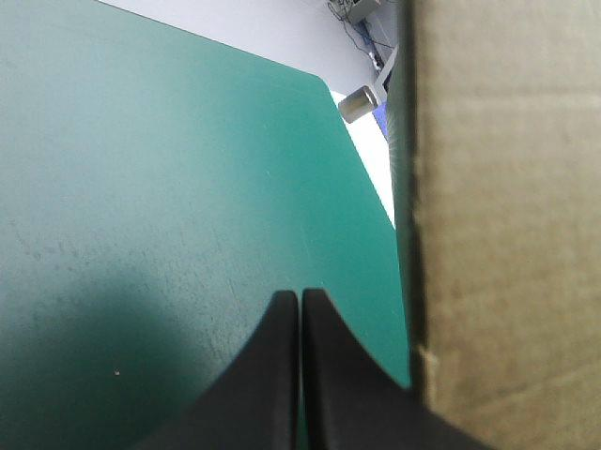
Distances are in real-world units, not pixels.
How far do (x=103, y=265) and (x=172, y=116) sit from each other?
209 millimetres

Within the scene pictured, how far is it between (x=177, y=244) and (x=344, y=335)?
373 millimetres

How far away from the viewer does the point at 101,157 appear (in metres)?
0.424

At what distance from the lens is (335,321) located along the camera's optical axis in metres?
0.098

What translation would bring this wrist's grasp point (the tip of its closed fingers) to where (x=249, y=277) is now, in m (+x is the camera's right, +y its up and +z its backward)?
(-0.052, -0.050, -0.376)

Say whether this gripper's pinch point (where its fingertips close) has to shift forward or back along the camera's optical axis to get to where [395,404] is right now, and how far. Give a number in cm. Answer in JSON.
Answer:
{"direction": "back", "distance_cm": 5.1}

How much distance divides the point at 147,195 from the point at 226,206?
0.327ft

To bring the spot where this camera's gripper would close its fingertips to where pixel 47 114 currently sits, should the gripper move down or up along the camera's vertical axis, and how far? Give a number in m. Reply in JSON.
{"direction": "up", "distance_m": 0.106}

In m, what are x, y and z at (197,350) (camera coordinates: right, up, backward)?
(-0.087, -0.130, -0.410)

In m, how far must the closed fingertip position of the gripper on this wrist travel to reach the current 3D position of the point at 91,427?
0.269

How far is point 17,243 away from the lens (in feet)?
1.088

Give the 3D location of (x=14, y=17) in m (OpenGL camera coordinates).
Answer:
(-0.253, 0.167, -0.421)

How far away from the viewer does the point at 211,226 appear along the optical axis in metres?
0.489

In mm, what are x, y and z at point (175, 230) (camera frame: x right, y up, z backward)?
(-117, -27, -449)

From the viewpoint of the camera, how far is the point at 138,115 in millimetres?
485

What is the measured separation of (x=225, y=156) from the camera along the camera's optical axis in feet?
1.849

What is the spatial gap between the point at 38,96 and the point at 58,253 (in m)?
0.145

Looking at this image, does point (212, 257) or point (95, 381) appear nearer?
point (95, 381)

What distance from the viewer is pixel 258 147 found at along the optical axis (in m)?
0.632

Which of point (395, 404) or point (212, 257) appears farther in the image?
point (212, 257)

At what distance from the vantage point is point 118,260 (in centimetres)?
38.8

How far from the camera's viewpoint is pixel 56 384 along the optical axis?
1.017ft

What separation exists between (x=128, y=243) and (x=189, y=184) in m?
0.109

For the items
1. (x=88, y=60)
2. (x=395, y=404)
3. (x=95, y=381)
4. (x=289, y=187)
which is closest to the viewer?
(x=395, y=404)

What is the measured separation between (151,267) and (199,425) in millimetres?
365

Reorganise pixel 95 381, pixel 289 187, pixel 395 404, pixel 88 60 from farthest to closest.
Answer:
pixel 289 187 > pixel 88 60 > pixel 95 381 > pixel 395 404

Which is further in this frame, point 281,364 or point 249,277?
point 249,277
